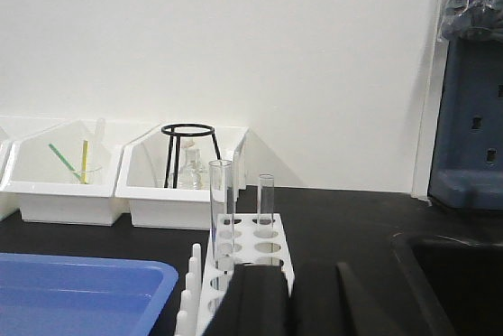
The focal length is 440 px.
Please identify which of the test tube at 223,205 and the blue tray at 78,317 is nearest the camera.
The test tube, I think.
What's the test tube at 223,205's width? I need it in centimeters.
That'd be about 1.7 centimeters.
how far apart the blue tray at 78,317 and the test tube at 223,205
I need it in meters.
Around 0.219 meters.
